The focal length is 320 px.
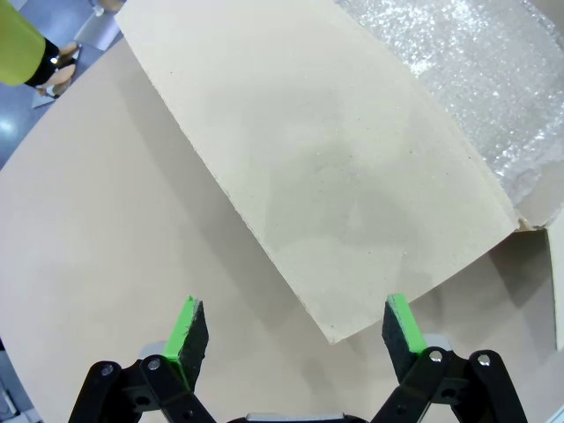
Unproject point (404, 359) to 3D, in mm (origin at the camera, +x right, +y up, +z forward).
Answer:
(44, -51, 101)

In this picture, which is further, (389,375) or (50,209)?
(50,209)

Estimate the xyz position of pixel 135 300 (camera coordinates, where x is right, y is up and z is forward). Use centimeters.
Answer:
(-13.2, -7.5, 26.1)

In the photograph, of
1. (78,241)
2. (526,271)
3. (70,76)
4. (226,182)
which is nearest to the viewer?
(226,182)

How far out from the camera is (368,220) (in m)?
0.161

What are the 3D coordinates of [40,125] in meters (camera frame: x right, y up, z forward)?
(-0.294, 0.111, 0.300)

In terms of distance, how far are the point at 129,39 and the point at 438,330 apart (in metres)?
0.355

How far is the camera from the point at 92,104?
0.289m

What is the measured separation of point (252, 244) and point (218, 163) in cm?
8.0

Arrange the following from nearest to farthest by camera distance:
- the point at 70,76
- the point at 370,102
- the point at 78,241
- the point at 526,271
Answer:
the point at 370,102 < the point at 526,271 < the point at 78,241 < the point at 70,76

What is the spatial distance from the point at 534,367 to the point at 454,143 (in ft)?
0.789

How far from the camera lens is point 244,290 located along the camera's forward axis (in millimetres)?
248

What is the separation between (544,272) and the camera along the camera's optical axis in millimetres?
212

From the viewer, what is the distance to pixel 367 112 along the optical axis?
0.155 m

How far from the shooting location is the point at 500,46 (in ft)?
0.746

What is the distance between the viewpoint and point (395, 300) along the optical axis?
0.123m

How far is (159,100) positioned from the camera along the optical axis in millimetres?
276

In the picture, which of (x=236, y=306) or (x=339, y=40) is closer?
(x=339, y=40)

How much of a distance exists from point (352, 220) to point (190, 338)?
9.9 centimetres

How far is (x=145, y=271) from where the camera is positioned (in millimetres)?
262

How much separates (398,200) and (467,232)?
0.128 feet

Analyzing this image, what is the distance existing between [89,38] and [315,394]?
2.046 metres

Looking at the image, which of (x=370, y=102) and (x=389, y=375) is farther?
(x=389, y=375)
